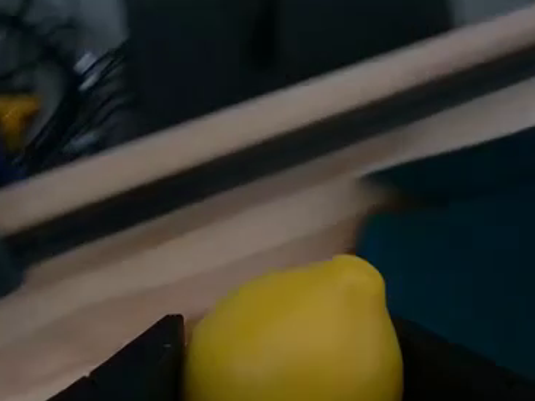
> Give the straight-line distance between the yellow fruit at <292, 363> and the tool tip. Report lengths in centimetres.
Around 2.6 cm, I'd say.
